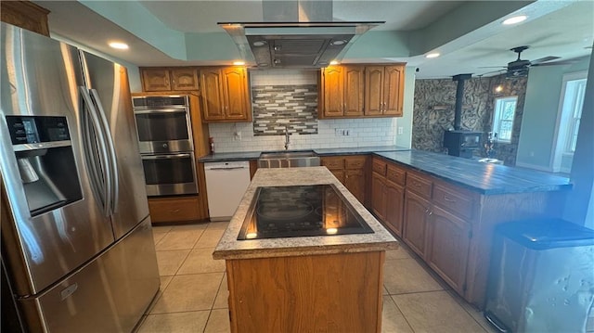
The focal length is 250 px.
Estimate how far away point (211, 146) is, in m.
3.932
